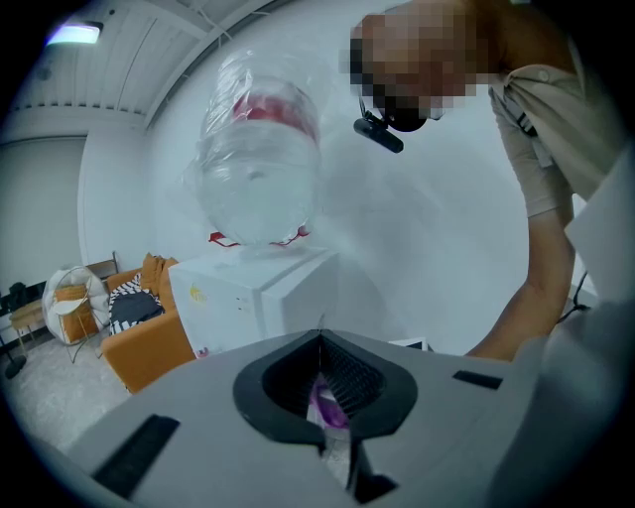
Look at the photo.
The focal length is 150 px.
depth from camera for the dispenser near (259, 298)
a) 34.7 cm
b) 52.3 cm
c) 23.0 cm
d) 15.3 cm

d)

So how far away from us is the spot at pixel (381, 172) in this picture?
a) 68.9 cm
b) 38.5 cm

b)

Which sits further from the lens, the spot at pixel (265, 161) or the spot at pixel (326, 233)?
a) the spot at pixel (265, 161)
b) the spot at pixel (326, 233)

b)

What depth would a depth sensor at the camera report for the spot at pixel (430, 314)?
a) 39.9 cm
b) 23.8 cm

a)

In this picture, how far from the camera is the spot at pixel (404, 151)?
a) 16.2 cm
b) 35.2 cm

b)

